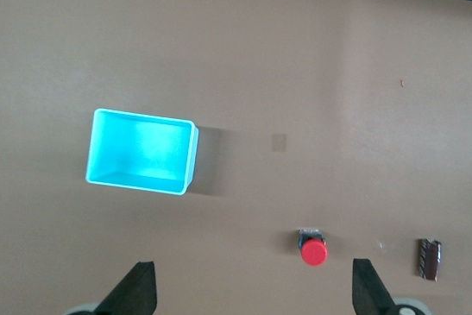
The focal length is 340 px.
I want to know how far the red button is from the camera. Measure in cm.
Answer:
48.9 centimeters
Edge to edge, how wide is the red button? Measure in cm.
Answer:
3.8 centimeters
